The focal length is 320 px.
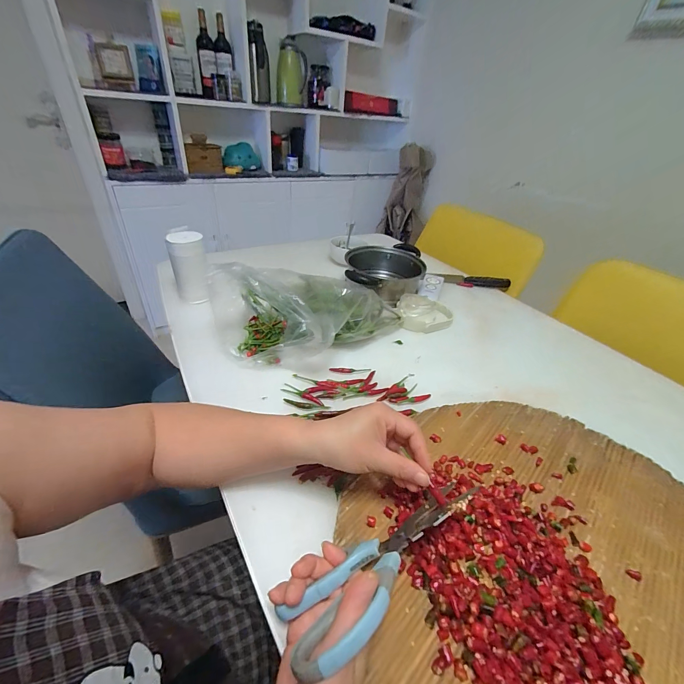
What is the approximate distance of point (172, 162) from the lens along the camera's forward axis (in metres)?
1.45

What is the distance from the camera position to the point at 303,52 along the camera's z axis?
55.66 inches

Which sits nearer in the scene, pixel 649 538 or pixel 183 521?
pixel 649 538

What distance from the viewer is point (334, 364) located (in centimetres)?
56.4

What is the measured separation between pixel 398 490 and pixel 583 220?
1.73 metres

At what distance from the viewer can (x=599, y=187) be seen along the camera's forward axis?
1.44 m

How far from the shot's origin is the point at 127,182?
131.1 centimetres

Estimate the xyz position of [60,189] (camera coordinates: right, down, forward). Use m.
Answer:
(-1.313, -0.711, 1.508)

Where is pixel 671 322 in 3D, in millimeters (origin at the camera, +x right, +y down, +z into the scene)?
(695, -41, 681)

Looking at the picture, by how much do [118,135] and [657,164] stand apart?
84.85 inches

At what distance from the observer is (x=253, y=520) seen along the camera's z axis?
0.35m

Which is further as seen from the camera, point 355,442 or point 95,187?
point 95,187

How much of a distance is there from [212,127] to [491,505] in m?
1.70

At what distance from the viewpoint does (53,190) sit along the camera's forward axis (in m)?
1.51

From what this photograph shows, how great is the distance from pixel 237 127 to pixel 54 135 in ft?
2.45

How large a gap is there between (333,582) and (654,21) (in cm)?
162.2

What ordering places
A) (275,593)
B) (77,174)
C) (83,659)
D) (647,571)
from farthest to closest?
(77,174)
(647,571)
(275,593)
(83,659)

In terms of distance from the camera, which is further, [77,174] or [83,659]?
[77,174]

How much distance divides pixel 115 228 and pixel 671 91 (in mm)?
2343

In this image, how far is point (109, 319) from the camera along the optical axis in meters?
0.77

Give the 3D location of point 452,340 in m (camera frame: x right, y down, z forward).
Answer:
(0.231, -0.004, 0.677)

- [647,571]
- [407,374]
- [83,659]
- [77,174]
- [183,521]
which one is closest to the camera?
[83,659]

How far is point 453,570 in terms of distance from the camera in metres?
0.31
